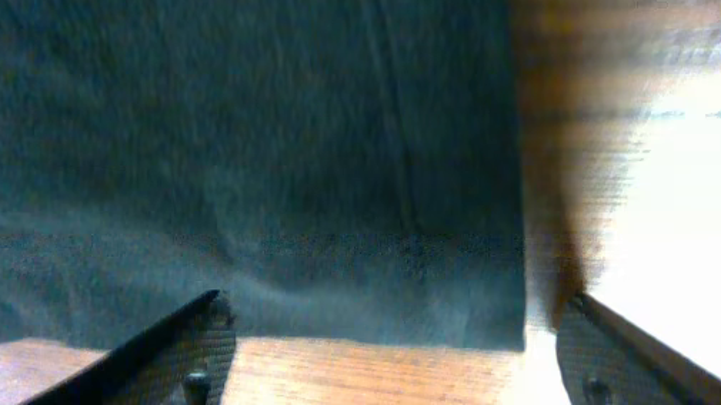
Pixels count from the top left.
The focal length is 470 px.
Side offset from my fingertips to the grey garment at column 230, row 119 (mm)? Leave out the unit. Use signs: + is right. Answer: -34
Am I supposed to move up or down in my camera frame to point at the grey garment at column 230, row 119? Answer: up
